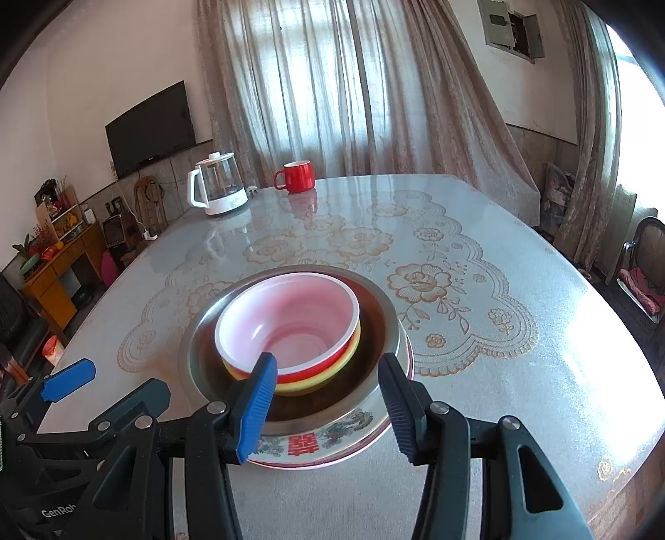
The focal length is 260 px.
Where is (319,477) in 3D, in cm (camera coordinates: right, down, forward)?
(-0.5, 14.4, 15.8)

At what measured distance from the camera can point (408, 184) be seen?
69.0 cm

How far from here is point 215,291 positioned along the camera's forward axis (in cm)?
37.2

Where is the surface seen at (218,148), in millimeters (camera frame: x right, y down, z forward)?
(-828, -1089, 1621)

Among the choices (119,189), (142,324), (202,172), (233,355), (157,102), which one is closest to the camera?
(233,355)

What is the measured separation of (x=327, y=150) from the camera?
164.9cm

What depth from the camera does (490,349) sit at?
0.738ft

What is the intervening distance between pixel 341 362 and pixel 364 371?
17 millimetres

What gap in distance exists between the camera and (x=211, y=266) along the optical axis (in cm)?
43.9

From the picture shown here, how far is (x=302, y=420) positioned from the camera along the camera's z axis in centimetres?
12.9

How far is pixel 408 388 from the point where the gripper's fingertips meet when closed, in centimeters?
5.2

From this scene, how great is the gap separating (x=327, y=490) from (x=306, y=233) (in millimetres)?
429

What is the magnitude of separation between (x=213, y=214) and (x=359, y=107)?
141.5cm

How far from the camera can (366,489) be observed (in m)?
0.146

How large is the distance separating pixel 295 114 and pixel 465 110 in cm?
118.8

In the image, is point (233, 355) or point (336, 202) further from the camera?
point (336, 202)

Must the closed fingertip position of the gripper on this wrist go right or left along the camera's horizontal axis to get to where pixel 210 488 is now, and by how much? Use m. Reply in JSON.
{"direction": "left", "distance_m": 0.029}

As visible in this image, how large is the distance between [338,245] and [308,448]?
34.4cm

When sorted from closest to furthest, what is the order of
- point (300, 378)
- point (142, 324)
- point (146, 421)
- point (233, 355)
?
point (146, 421) < point (300, 378) < point (233, 355) < point (142, 324)

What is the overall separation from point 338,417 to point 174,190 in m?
2.415

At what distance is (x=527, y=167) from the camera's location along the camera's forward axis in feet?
5.482

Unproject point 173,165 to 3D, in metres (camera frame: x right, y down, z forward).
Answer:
(-1.323, -1.083, 1.740)

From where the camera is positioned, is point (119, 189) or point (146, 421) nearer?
point (146, 421)

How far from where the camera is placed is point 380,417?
155 millimetres

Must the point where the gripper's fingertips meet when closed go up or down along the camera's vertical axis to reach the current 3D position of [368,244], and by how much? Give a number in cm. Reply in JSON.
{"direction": "up", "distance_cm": 11.3}

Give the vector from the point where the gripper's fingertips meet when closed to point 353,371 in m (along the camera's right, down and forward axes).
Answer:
(0.018, 0.021, 0.042)

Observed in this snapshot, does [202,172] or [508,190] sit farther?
[508,190]
